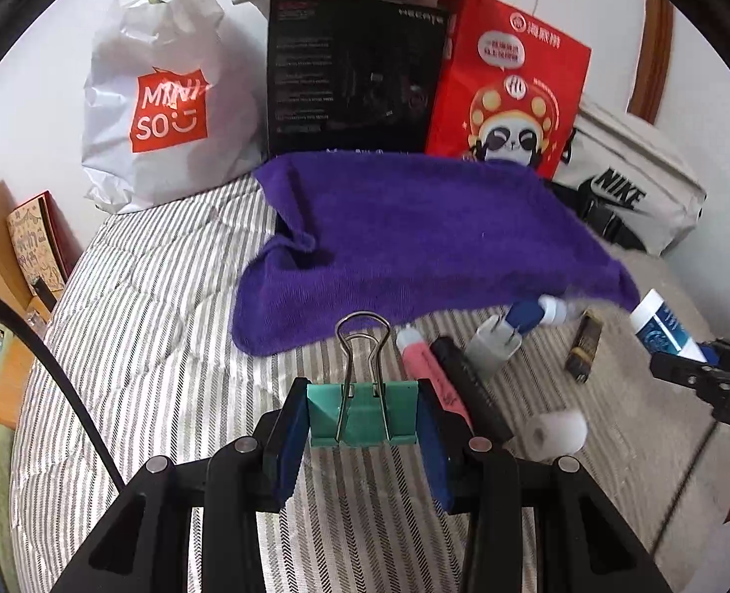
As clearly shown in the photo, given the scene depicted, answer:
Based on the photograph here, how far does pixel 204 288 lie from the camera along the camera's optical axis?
219 millimetres

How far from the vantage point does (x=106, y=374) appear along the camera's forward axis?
155 millimetres

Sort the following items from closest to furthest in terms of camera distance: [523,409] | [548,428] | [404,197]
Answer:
1. [548,428]
2. [523,409]
3. [404,197]

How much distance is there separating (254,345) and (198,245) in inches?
5.47

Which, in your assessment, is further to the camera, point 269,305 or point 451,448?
point 269,305

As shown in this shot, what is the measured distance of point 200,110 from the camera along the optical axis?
8.80 inches

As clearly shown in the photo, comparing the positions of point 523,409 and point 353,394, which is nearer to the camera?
point 353,394

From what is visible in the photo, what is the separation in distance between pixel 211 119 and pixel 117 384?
25.6 cm

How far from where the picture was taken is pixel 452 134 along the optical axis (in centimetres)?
35.1

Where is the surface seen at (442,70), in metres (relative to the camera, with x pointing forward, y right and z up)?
(0.294, 0.096, 0.281)

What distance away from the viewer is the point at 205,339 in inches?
7.40

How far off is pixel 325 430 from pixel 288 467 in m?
0.034

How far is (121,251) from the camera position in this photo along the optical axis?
24.2 centimetres

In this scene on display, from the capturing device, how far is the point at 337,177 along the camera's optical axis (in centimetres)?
32.2

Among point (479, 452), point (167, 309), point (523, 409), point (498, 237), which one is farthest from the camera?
point (498, 237)

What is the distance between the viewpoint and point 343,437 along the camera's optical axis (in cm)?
10.8

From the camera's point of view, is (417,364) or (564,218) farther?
(564,218)

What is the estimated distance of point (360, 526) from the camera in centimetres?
12.0

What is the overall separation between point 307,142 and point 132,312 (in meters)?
0.280

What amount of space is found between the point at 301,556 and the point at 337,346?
0.129m

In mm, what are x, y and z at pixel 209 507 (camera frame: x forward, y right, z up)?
(50, -35, -47)

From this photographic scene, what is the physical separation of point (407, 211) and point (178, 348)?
9.68 inches

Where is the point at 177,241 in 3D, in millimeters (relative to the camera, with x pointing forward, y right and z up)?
(255, -181, 55)
